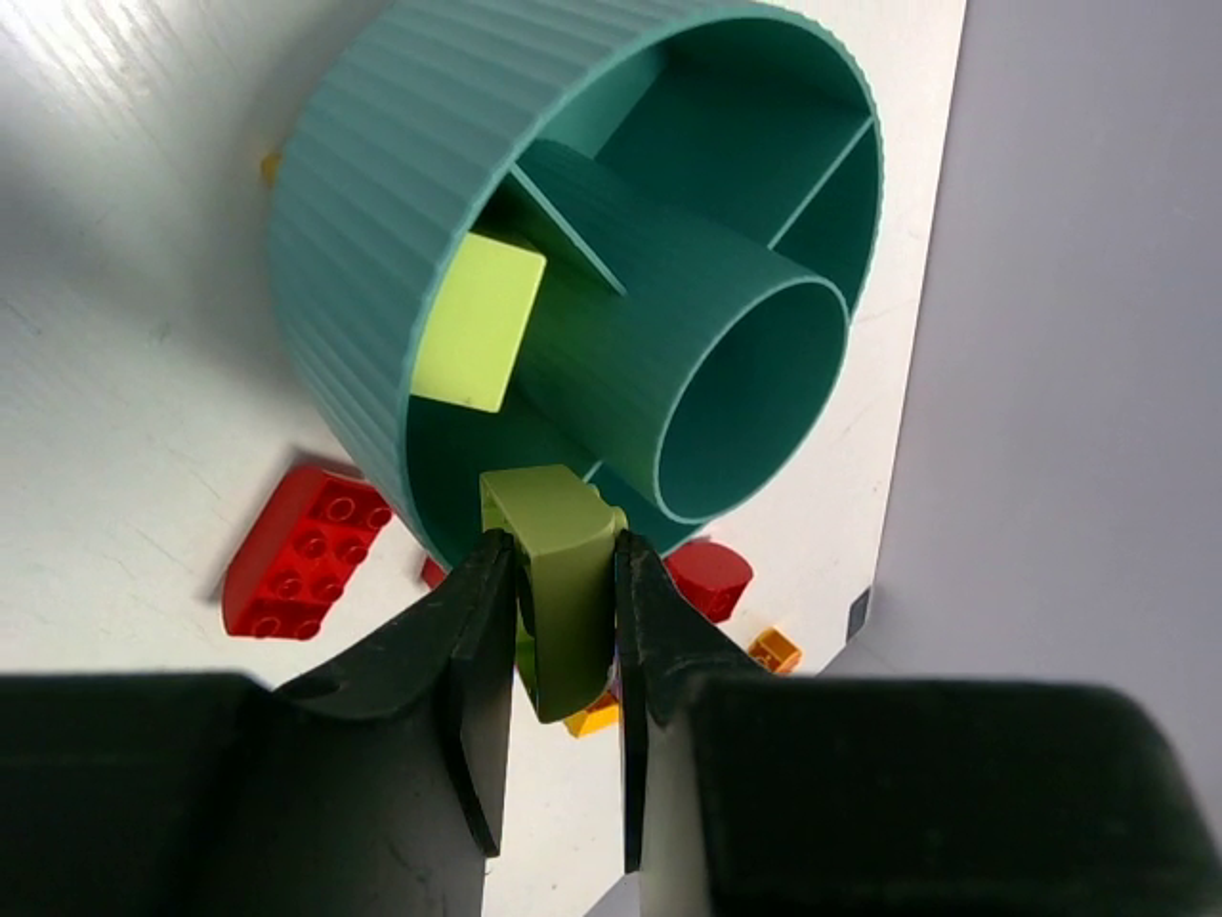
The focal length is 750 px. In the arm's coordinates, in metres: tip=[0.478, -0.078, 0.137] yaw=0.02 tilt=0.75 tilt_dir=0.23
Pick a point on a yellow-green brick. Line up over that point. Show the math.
Yellow-green brick: pixel (554, 621)
Where the gripper would land: (300, 317)
Error right in the image ≈ -0.014 m (measured parallel to the ground, though from here the point appears right of the landing spot)
Error up in the image ≈ 0.002 m
Image right, in the arm's axes = (cos(yaw), sin(yaw)) = (cos(0.02), sin(0.02)) = (1.000, 0.020)
Image up, in the arm's axes = (-sin(yaw), cos(yaw)) = (-0.020, 1.000)
Move = error right × image right + error up × image up = -0.014 × (1.000, 0.020) + 0.002 × (-0.020, 1.000) = (-0.014, 0.002) m
Goal = tip + move = (0.478, -0.078) + (-0.014, 0.002) = (0.464, -0.076) m
Length of the move = √((-0.014)² + 0.002²) = 0.014 m
Lined up already (within 0.02 m)? 0.014 < 0.02, so yes
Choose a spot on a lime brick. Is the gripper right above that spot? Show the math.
Lime brick: pixel (478, 321)
Where the gripper would land: (300, 317)
Error right in the image ≈ 0.002 m
Error up in the image ≈ 0.040 m
Image right, in the arm's axes = (cos(yaw), sin(yaw)) = (cos(0.02), sin(0.02)) = (1.000, 0.020)
Image up, in the arm's axes = (-sin(yaw), cos(yaw)) = (-0.020, 1.000)
Move = error right × image right + error up × image up = 0.002 × (1.000, 0.020) + 0.040 × (-0.020, 1.000) = (0.001, 0.040) m
Goal = tip + move = (0.478, -0.078) + (0.001, 0.040) = (0.479, -0.038) m
Length of the move = √(0.001² + 0.040²) = 0.040 m
Lined up (within 0.02 m)? 0.040 ≥ 0.02, so no
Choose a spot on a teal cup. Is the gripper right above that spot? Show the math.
Teal cup: pixel (363, 249)
Where the gripper would land: (300, 317)
Error right in the image ≈ -0.008 m (measured parallel to the ground, though from here the point appears right of the landing spot)
Error up in the image ≈ 0.050 m
Image right, in the arm's axes = (cos(yaw), sin(yaw)) = (cos(0.02), sin(0.02)) = (1.000, 0.020)
Image up, in the arm's axes = (-sin(yaw), cos(yaw)) = (-0.020, 1.000)
Move = error right × image right + error up × image up = -0.008 × (1.000, 0.020) + 0.050 × (-0.020, 1.000) = (-0.009, 0.050) m
Goal = tip + move = (0.478, -0.078) + (-0.009, 0.050) = (0.469, -0.028) m
Length of the move = √((-0.009)² + 0.050²) = 0.051 m
Lined up (within 0.02 m)? 0.051 ≥ 0.02, so no
